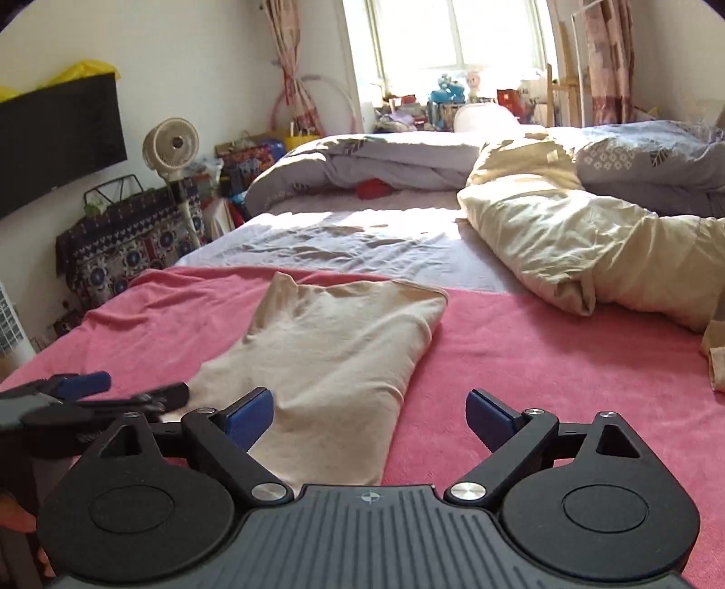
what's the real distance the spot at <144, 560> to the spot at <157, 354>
0.397 m.

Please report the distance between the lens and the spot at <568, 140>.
0.708 m.

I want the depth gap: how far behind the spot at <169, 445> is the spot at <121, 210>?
1.058 m.

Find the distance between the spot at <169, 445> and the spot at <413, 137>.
1.000 m.

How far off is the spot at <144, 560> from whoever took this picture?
0.032 m.

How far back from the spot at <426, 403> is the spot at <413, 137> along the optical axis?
0.634 m.

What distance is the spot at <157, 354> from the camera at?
0.357 m.

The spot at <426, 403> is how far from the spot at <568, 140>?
0.850 m.

